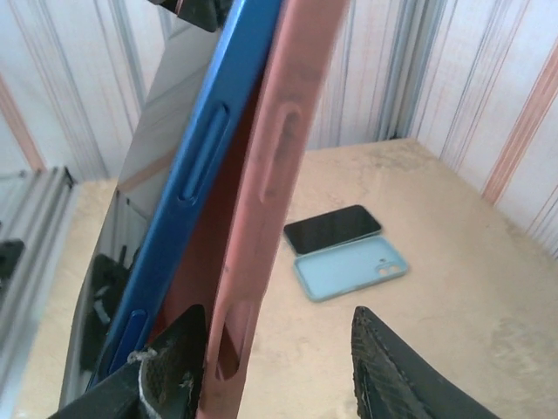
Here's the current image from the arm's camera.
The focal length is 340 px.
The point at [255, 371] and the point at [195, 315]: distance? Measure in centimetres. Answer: Around 32.2 cm, point to point.
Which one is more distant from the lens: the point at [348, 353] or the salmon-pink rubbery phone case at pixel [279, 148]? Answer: That would be the point at [348, 353].
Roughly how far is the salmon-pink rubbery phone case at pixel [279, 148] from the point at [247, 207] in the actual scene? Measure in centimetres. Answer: Approximately 1.2 cm.
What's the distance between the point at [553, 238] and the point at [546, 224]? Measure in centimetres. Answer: Estimated: 2.2 cm.
